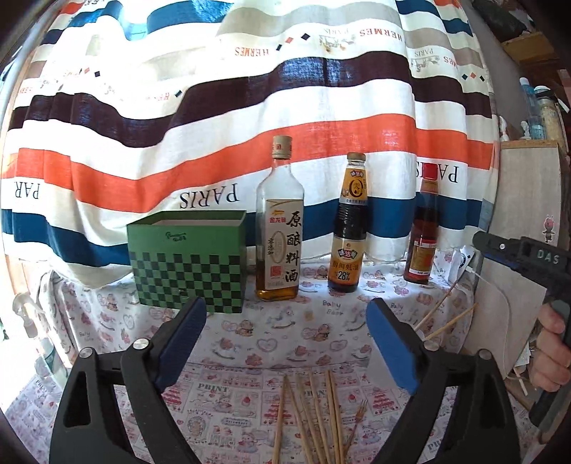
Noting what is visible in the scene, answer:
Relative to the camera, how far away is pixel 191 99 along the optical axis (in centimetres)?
26.6

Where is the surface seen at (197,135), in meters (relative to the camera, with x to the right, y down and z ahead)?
(-0.138, -0.164, 0.303)

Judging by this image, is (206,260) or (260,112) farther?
(260,112)

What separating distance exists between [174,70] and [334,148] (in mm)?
345

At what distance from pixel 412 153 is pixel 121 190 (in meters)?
0.51

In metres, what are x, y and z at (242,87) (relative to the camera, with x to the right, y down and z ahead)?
(-0.073, -0.261, 0.308)

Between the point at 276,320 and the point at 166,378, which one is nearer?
the point at 166,378

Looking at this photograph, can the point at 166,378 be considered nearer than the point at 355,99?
Yes

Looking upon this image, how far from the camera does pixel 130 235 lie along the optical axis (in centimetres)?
25.7

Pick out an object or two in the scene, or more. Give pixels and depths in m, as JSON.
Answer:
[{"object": "green checkered box", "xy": [189, 261], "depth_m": 0.275}, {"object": "striped curtain", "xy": [250, 107], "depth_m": 0.336}, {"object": "small gold fork", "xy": [359, 410], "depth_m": 0.253}]

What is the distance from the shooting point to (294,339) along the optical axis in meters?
0.34

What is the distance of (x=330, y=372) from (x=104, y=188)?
538mm

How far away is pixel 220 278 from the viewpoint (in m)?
0.29

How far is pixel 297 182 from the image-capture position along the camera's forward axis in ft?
1.05

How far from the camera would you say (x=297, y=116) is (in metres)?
0.32

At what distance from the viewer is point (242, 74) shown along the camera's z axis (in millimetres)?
294

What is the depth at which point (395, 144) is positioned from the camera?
0.29 metres

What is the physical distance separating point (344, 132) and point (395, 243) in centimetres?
20.9
